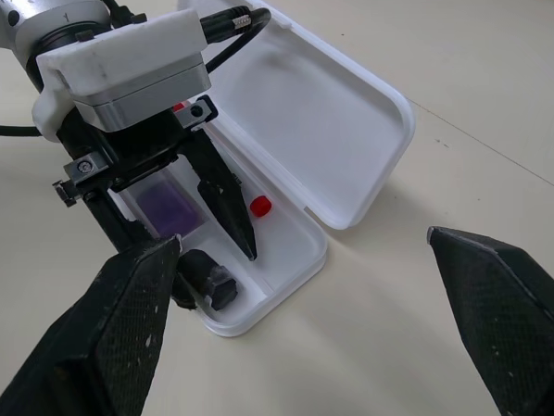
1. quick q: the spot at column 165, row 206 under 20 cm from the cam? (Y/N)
N
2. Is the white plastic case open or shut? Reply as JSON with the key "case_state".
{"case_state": "open"}
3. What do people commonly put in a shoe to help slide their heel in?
A shoehorn
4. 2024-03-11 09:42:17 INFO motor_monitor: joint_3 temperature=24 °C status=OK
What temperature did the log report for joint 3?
The log reported 24 °C for joint 3.
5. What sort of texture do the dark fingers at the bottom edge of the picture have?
A fine, mesh-like texture
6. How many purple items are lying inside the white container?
Just one
